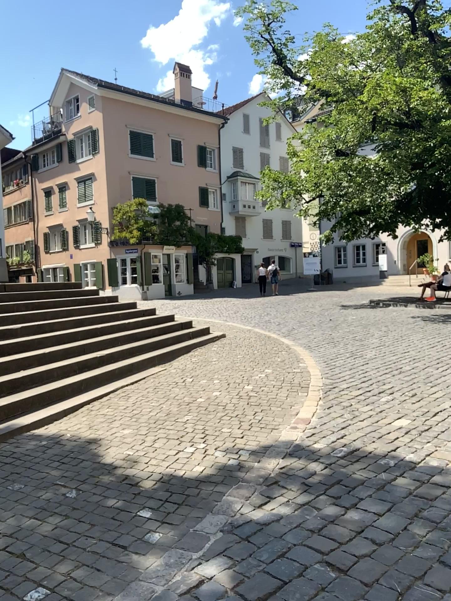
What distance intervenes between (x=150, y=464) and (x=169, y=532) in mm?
1015

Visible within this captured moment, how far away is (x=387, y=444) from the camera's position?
415cm

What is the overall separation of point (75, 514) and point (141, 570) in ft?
2.49

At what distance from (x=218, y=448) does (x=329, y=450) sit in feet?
2.96

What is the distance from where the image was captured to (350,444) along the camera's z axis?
4184 mm

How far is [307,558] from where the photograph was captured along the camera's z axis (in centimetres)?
258

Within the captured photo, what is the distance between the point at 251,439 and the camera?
4.38 m

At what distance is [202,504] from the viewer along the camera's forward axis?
10.6 ft

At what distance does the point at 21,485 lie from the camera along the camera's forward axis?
3508 mm

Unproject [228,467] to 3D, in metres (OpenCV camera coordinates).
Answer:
(0.01, 1.28, 3.81)

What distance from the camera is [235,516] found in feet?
10.0

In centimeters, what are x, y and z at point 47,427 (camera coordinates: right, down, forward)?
(-167, 120, 468)

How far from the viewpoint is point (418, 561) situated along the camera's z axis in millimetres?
2521

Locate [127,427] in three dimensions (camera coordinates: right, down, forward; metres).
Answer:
(-0.93, 1.20, 4.68)

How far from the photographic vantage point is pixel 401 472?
140 inches
